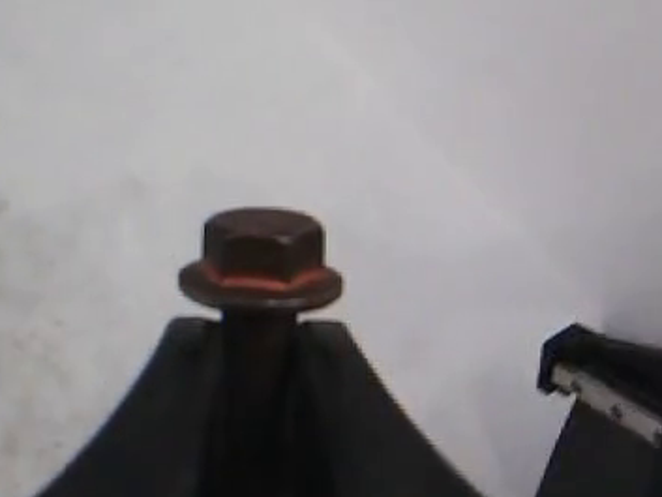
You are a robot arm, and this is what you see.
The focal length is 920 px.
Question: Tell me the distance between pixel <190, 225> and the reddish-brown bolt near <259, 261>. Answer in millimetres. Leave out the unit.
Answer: 446

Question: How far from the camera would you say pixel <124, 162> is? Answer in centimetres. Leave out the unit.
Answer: 54.9

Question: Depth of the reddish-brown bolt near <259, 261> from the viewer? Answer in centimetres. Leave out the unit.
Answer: 11.2

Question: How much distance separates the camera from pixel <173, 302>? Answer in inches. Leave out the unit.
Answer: 19.8

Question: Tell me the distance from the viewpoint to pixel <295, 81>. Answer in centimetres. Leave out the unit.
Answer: 75.1

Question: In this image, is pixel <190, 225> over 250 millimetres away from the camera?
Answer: yep

